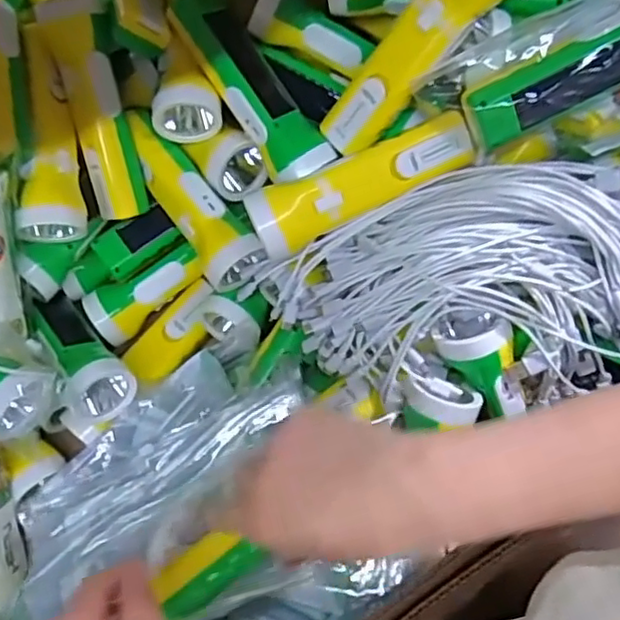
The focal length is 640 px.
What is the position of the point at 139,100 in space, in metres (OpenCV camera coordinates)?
(-0.138, -0.169, 0.506)

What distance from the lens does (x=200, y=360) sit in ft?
1.70

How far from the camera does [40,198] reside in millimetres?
468

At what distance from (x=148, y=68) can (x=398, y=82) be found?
7.94 inches

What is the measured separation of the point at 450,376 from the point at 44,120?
1.178 ft

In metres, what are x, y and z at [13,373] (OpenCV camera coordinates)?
(-0.199, 0.043, 0.424)

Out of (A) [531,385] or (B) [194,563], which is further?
(A) [531,385]

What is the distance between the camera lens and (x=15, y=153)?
1.439 ft

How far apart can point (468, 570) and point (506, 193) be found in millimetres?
240

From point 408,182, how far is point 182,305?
0.728 feet

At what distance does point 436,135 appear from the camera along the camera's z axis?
44.8 centimetres

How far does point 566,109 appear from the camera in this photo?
1.392ft

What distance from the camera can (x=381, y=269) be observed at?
441mm

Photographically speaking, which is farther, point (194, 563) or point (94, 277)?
point (94, 277)

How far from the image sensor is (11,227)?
457mm

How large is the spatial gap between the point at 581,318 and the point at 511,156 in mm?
129

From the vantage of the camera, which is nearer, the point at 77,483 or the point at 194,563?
the point at 194,563

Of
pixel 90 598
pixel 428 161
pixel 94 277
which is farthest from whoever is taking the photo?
pixel 94 277

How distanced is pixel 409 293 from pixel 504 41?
0.18 meters

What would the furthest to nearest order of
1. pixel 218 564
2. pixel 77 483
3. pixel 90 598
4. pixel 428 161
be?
pixel 77 483 → pixel 428 161 → pixel 218 564 → pixel 90 598

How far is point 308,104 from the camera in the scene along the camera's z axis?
19.73 inches

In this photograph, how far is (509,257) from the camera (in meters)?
0.42

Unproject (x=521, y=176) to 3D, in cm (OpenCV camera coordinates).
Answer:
(13.9, -8.8, 42.1)
